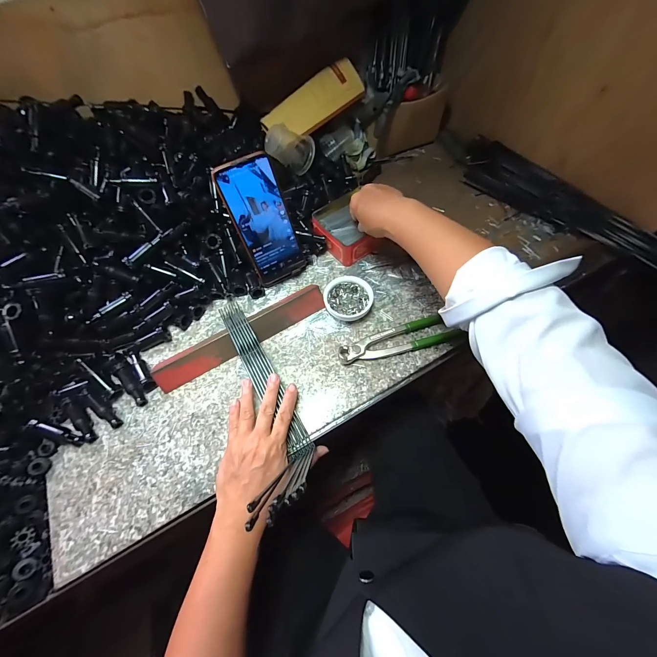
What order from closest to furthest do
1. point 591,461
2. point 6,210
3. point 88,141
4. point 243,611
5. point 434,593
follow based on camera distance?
point 591,461, point 434,593, point 243,611, point 6,210, point 88,141

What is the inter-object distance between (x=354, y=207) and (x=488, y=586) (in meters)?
0.424

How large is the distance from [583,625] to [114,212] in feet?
2.053

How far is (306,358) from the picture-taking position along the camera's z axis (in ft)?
1.330

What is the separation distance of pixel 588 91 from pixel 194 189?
67.7 cm

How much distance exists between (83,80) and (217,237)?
0.323 meters

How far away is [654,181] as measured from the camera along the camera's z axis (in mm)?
444

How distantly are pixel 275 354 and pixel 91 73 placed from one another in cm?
52.5

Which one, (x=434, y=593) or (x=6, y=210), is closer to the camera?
(x=434, y=593)

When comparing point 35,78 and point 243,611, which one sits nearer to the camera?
point 243,611

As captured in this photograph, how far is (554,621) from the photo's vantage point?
0.524 ft

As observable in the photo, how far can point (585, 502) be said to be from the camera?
7.40 inches

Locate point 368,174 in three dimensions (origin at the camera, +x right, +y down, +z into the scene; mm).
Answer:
(88, -340, 620)

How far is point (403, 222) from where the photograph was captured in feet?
1.146

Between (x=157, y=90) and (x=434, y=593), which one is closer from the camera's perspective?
(x=434, y=593)

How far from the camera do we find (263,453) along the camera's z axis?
31.8 centimetres

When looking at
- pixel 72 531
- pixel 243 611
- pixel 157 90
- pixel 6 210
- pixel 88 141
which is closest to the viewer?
pixel 243 611

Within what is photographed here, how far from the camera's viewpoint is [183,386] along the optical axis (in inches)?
15.55

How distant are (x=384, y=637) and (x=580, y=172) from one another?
0.760 m

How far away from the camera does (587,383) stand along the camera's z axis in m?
0.203

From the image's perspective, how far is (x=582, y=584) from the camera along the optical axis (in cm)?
16.2

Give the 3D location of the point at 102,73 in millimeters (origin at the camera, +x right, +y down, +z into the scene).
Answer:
(-354, -400, 440)

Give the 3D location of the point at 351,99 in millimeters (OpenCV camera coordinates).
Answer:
(45, -457, 560)
